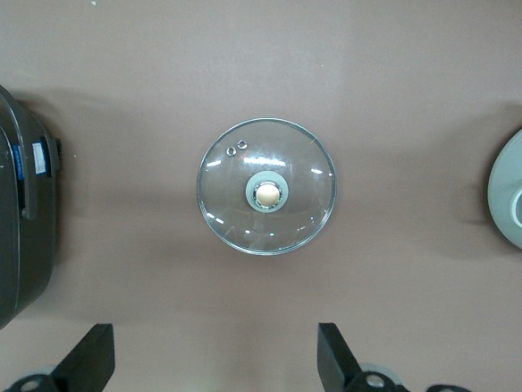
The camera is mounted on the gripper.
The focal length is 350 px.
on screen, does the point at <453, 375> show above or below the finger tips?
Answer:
Below.
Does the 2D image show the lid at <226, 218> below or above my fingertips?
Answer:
Above.
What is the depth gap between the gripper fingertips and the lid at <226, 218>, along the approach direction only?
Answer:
44.4 centimetres.
